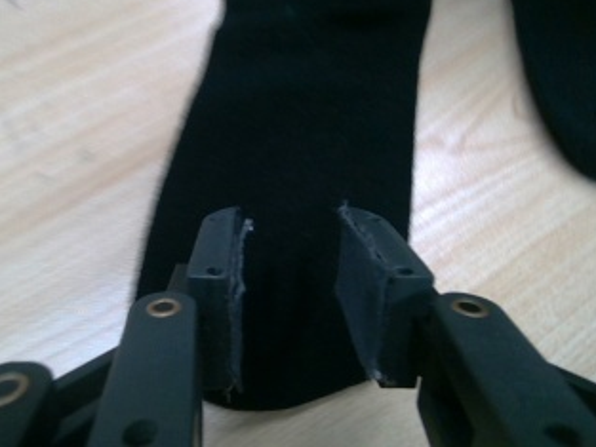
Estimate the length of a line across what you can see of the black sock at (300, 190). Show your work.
Physical size ≈ 8.1 cm
Edges: (173, 154), (408, 221)
Apparent size = √((408 - 173)² + (221 - 154)²) = 244 px
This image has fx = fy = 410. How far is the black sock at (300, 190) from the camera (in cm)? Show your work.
Distance = focal length × physical size / apparent size = 410 × 8.1 / 244 = 13.6 cm
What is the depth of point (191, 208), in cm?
12.4
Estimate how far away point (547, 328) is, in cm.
11.9
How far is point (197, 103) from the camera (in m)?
0.15
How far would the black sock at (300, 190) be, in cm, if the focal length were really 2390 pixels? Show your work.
Distance = focal length × physical size / apparent size = 2390 × 8.1 / 244 = 79.3 cm
